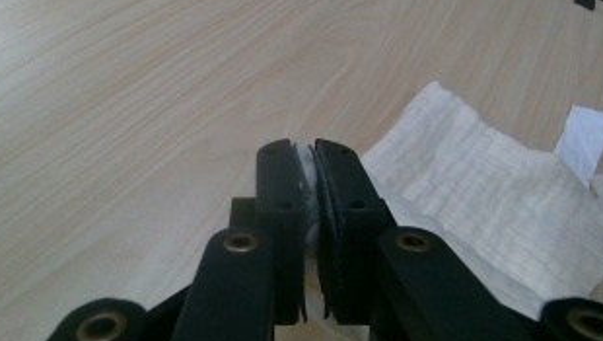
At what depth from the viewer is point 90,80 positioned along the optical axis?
0.233 meters

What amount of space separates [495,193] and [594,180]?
85mm

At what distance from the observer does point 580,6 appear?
45.0cm

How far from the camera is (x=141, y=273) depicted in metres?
0.185

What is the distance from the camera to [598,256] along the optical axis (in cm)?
26.7

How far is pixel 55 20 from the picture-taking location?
24.9cm

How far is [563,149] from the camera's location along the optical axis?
314mm

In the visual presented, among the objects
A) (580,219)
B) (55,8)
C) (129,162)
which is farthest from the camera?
(580,219)

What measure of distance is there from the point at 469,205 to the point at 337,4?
0.188 metres

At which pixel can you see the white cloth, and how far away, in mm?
(493, 197), 270 mm

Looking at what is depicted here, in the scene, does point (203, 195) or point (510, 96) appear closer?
point (203, 195)

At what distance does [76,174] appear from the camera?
0.657 ft

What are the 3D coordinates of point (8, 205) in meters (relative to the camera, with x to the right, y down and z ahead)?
(-0.135, 0.016, 0.183)

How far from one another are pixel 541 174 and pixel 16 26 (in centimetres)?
34.9

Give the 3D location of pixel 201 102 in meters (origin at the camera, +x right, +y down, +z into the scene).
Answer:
(-0.060, -0.041, 0.247)

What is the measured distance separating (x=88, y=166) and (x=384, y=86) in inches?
7.84

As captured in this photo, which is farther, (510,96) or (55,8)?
(510,96)

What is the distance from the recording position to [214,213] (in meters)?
0.211
